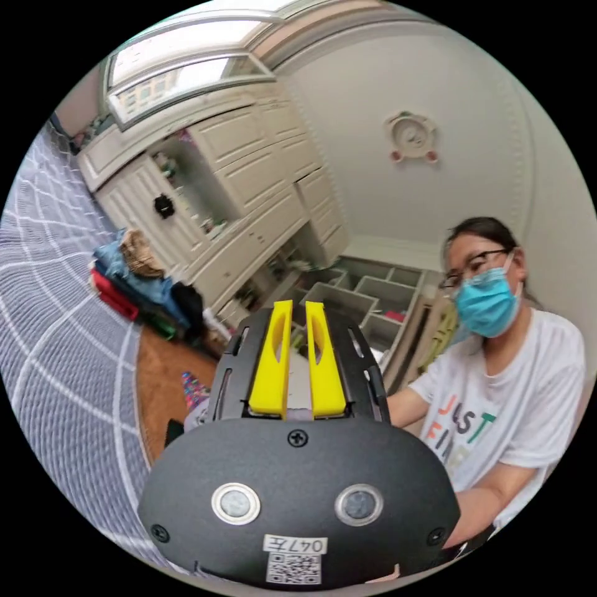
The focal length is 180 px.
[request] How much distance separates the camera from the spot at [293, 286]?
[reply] Depth: 422.2 centimeters.
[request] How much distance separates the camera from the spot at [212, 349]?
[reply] Depth: 141.3 centimeters.
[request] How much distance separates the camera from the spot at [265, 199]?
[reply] Depth: 236.1 centimeters.
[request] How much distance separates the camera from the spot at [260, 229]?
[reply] Depth: 251.6 centimeters.
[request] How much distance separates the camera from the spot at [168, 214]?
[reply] Depth: 155.3 centimeters.
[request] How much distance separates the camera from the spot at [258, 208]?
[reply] Depth: 234.4 centimeters.
